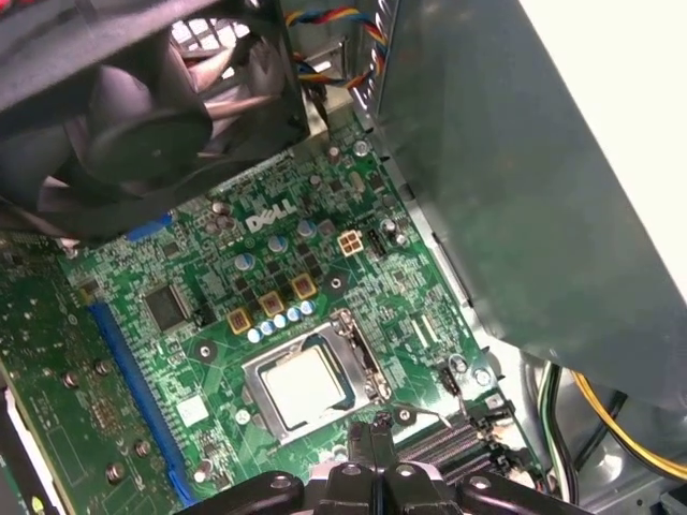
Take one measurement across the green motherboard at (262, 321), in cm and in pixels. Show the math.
Real size ~ 18.2 cm
Edge pixels: (24, 415), (433, 255)
Size in the image = sqrt((433 - 24)**2 + (415 - 255)**2) = 439 px
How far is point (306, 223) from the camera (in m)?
0.21
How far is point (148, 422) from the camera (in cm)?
20.4
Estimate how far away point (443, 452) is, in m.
0.21
